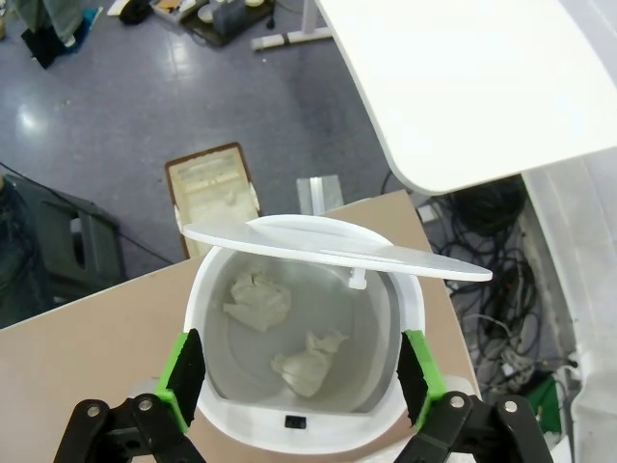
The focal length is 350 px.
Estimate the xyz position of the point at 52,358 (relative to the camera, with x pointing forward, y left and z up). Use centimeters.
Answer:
(27.6, 26.3, -12.1)

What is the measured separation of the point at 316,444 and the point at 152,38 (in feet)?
5.692

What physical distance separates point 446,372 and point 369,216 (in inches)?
6.99

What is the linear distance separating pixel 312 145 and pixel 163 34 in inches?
36.16

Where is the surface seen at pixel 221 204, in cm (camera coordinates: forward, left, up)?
(106.6, 27.4, 11.1)

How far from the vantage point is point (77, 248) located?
0.809 meters

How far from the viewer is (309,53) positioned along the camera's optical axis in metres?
1.409

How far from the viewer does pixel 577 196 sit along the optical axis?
3.363 ft

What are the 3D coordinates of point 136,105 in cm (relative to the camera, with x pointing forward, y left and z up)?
(126.3, 71.9, 55.7)

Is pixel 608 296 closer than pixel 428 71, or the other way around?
pixel 428 71

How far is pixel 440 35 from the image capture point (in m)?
0.410

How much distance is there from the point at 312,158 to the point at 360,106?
0.321m

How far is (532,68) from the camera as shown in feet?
1.391

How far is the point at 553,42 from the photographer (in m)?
0.451

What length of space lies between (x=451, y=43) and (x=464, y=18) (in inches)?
3.02

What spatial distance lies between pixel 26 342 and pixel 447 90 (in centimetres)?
57.1

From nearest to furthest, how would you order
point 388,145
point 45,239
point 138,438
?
point 138,438 < point 388,145 < point 45,239

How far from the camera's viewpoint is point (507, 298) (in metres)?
1.258

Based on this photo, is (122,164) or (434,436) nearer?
(434,436)

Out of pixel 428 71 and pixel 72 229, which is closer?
pixel 428 71

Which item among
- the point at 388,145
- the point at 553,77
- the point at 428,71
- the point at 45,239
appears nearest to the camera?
the point at 388,145

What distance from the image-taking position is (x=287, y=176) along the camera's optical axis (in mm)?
1278

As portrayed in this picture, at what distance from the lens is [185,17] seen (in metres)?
1.344
